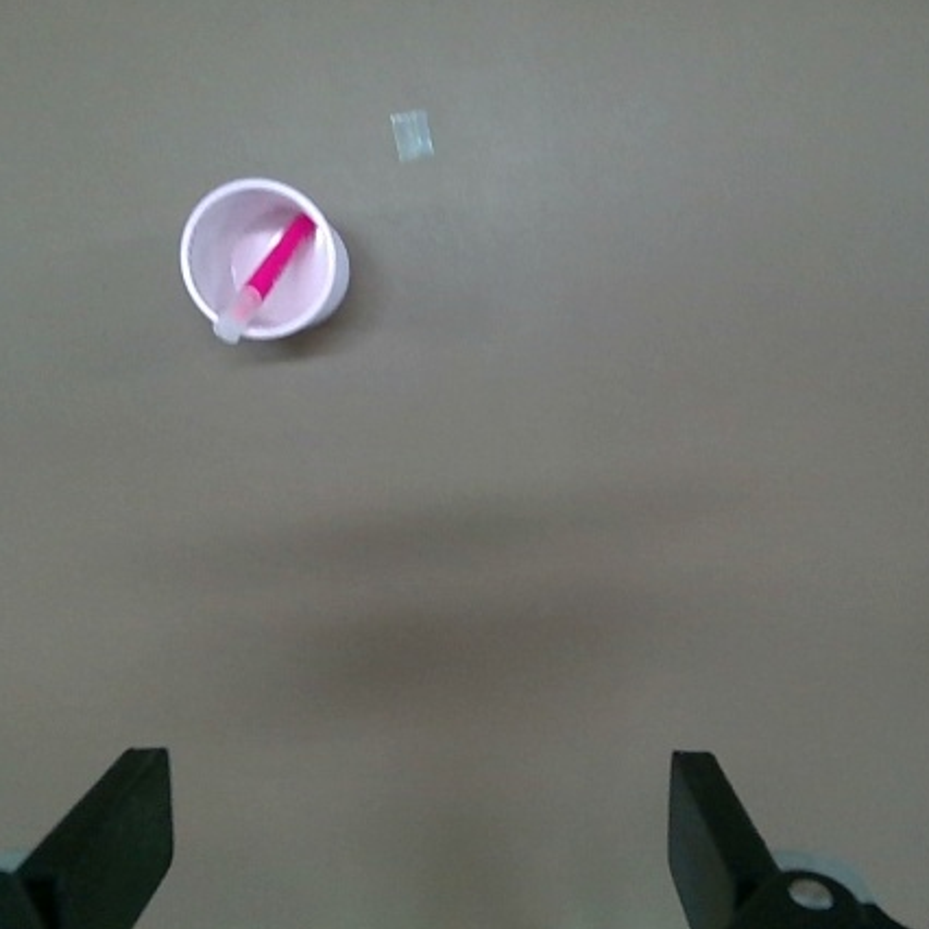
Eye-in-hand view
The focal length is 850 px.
[request] From the end effector's own viewpoint, up or down to point at the cup at (332, 288)?
A. up
B. down
[reply] A
[request] From the end effector's own viewpoint, up or down to point at the marker at (280, 262)?
A. up
B. down
[reply] A
[request] How far is the cup at (332, 288) laterally from where the fingertips are?
A. right: 3.2 in
B. left: 3.2 in
[reply] B
